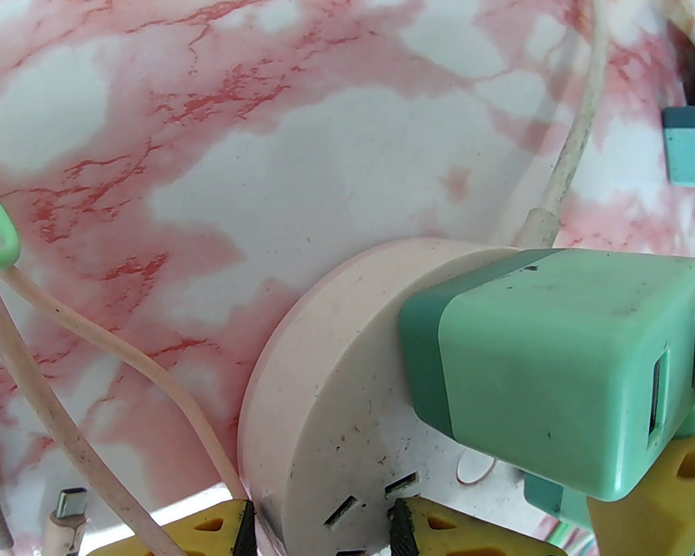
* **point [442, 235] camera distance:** 12.2 cm
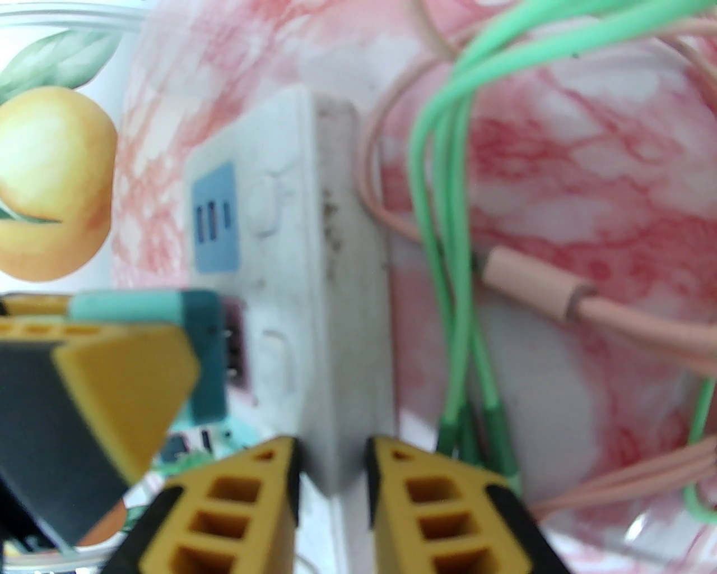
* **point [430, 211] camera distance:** 8.2 cm
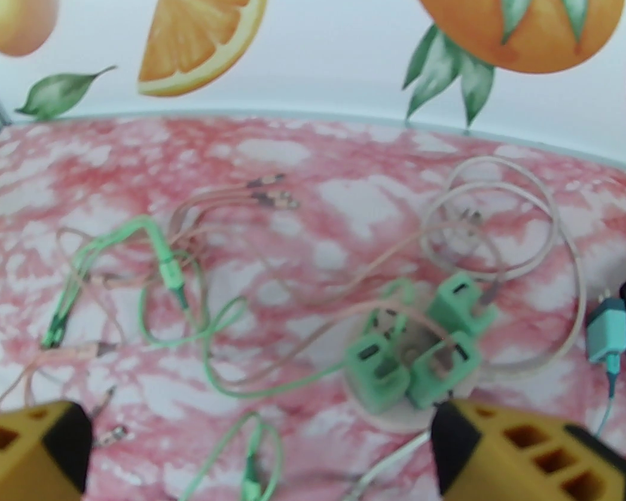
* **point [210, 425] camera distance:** 26.9 cm
